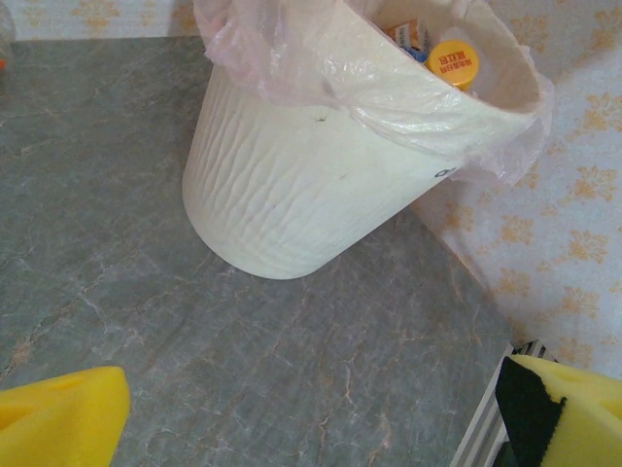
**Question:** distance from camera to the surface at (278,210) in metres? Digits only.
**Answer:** 0.340

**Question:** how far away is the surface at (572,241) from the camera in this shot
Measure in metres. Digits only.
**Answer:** 0.566

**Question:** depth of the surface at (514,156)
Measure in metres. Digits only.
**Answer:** 0.302

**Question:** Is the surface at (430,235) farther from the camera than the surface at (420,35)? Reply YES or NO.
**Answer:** YES

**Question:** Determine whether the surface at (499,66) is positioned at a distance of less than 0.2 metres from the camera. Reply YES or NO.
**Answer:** NO

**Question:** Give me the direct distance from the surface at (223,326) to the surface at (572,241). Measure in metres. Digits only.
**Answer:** 0.520

